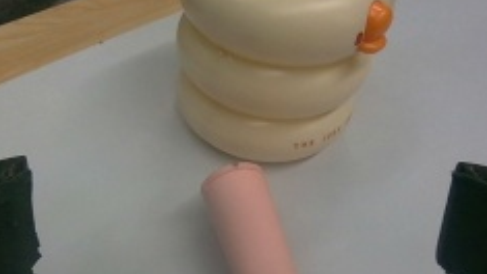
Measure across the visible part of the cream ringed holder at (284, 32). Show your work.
Physical size: about 9.8 cm
Edge pixels: (177, 40), (386, 40)
Apparent size = 386 - 177 = 209 px
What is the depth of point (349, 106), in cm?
24.3
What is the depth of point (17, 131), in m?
0.26
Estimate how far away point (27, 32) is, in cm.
35.7
